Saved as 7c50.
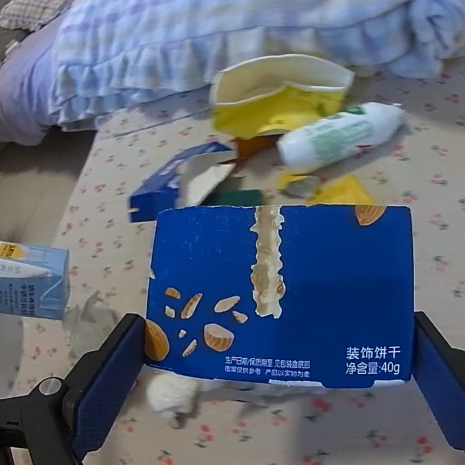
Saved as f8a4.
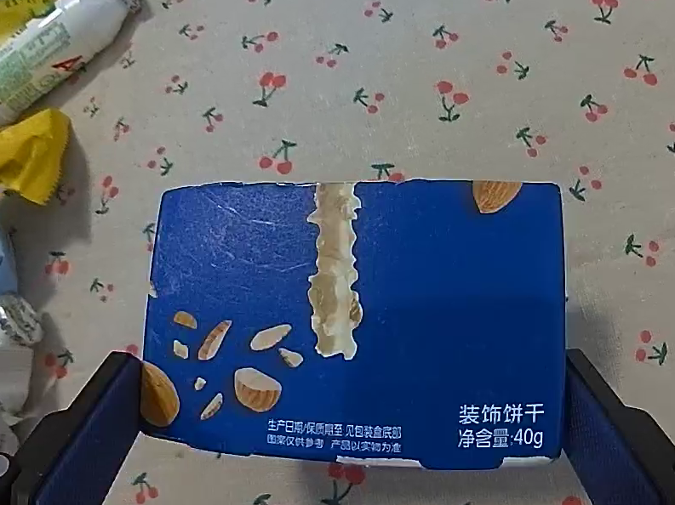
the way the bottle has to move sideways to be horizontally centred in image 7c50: left.
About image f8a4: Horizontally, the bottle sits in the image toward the left.
